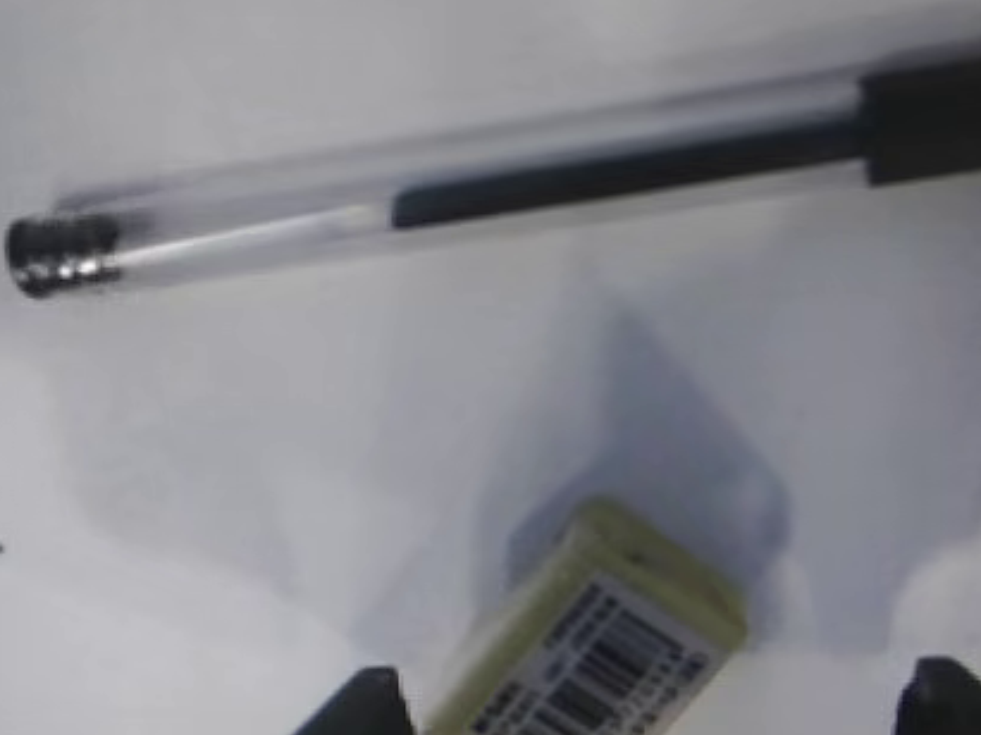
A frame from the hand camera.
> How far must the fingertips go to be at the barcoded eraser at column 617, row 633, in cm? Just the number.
0.7
